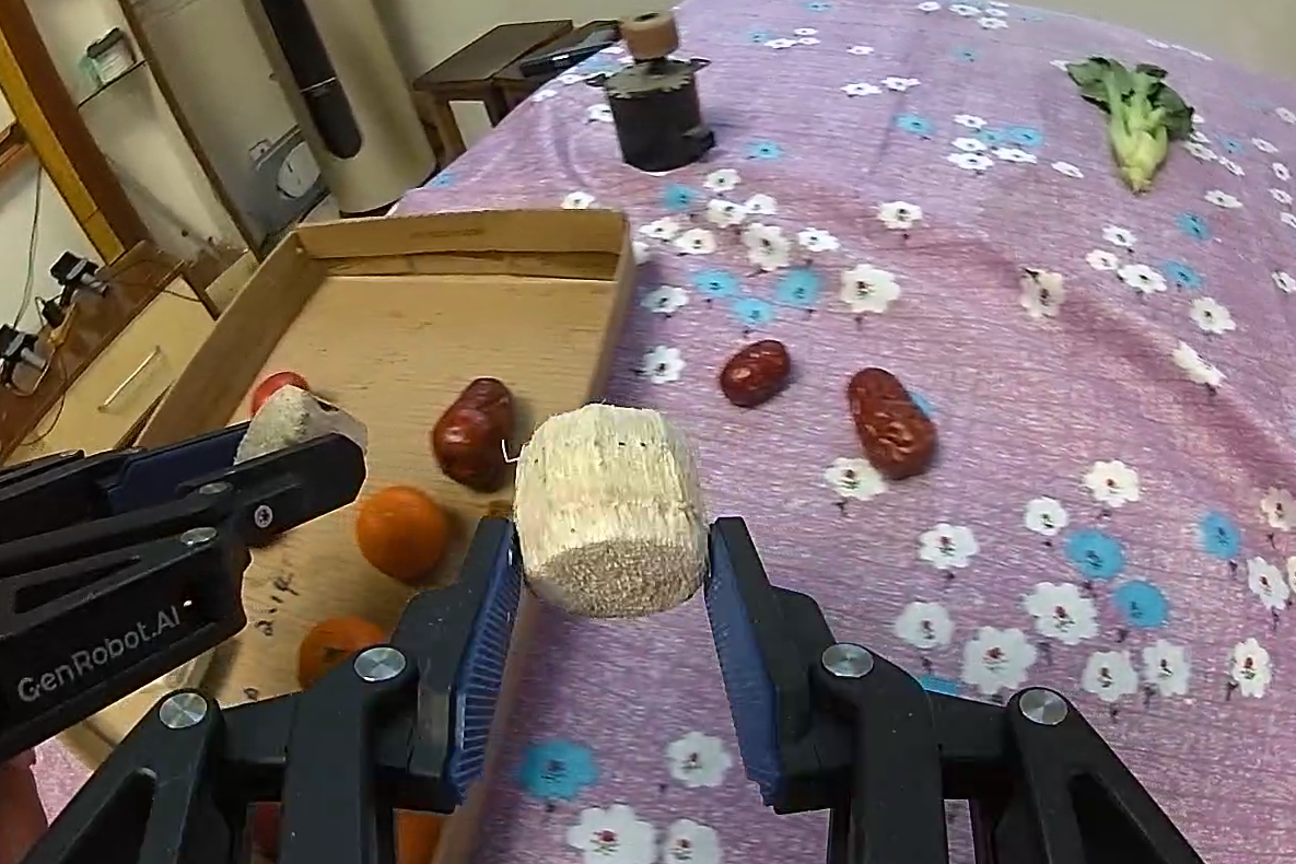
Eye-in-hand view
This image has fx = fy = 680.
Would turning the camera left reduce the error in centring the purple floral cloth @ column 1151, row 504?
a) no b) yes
a
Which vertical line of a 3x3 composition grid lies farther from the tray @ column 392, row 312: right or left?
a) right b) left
a
